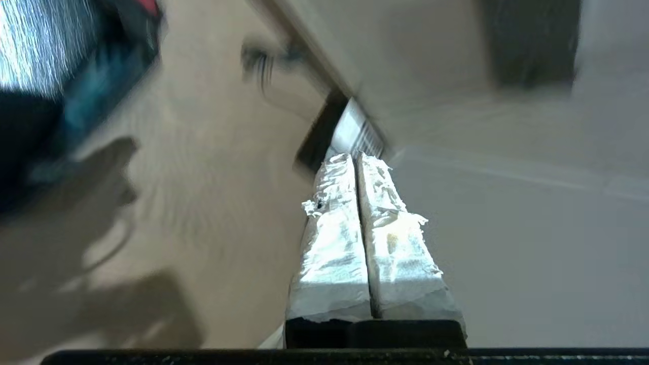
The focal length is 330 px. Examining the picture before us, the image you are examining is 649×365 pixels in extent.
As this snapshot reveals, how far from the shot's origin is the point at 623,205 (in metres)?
0.51

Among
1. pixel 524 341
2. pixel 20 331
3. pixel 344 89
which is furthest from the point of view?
pixel 344 89

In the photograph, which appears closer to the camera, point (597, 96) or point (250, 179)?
point (597, 96)

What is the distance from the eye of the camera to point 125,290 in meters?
0.45

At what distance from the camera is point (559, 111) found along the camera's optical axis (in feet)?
1.49

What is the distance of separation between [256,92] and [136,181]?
0.23 m

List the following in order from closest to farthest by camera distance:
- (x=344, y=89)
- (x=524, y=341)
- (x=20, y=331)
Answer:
(x=20, y=331) < (x=524, y=341) < (x=344, y=89)

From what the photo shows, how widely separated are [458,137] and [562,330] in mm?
363

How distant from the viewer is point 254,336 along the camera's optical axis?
2.171 ft

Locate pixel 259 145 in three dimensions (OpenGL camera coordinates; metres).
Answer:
(-0.116, 0.071, -0.570)

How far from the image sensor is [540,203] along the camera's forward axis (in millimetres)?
574

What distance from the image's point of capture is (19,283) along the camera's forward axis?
1.197ft

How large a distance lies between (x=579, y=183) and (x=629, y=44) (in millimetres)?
299

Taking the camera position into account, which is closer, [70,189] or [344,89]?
[70,189]

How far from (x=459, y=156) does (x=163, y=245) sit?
593mm

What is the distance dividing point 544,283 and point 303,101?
0.52m

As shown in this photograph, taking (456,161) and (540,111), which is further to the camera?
(456,161)

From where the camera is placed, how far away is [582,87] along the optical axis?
1.306 feet

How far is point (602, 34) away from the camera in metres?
0.32

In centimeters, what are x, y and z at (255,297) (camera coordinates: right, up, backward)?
(-13.8, -21.9, -63.8)

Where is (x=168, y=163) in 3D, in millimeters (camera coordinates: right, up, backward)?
(-224, 32, -461)

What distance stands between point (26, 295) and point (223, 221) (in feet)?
0.84

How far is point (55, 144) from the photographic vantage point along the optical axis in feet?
0.81
